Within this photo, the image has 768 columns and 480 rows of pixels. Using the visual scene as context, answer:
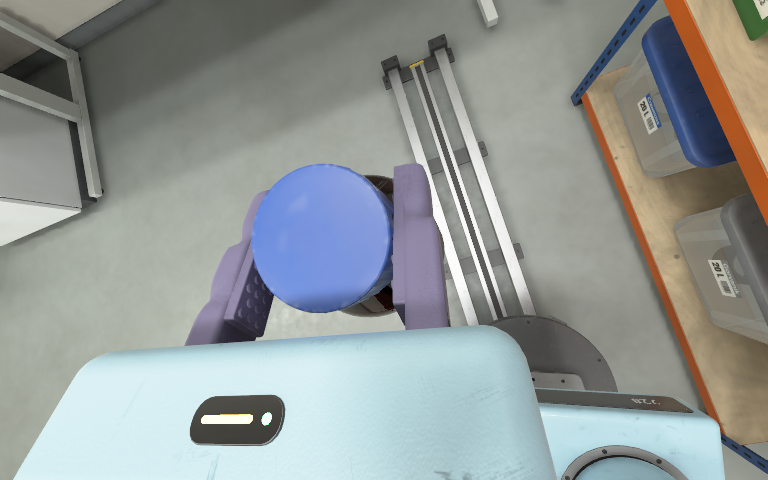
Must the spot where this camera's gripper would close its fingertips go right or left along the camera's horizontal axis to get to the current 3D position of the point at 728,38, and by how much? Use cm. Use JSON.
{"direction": "right", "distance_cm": 66.1}

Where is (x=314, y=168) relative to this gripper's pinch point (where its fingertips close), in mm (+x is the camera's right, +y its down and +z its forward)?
(-27, 0, -21)

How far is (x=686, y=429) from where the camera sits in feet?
1.24

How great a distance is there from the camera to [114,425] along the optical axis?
61 millimetres

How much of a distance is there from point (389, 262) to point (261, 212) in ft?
0.15

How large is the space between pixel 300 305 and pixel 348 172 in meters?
0.04

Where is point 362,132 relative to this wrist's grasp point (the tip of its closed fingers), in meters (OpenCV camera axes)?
(-0.097, -0.440, 1.187)

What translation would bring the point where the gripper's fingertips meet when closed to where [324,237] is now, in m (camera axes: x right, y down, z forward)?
(-0.023, 0.021, -0.023)

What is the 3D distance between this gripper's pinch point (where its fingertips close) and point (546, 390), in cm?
49.9

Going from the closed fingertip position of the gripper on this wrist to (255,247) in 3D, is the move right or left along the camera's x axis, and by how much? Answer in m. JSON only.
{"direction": "left", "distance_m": 0.047}

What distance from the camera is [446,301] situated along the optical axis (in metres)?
0.08

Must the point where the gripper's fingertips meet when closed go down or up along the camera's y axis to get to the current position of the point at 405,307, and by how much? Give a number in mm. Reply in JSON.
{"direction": "down", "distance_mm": 39}

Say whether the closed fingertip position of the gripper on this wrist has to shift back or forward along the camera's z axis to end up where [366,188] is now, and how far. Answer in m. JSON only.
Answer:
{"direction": "back", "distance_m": 0.025}

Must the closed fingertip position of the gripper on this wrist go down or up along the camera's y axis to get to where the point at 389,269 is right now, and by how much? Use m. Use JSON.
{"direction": "down", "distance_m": 0.032}

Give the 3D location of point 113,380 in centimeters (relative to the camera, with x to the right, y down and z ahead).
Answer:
(-6.1, 3.1, 6.8)

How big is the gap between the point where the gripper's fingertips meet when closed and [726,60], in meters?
0.87

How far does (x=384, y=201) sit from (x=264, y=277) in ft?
0.15

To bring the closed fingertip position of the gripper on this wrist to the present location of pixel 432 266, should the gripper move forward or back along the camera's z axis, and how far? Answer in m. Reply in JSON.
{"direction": "back", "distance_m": 0.037}

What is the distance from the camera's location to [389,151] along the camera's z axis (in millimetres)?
1271

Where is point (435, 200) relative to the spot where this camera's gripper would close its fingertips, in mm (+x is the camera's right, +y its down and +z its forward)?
(195, -131, 1059)
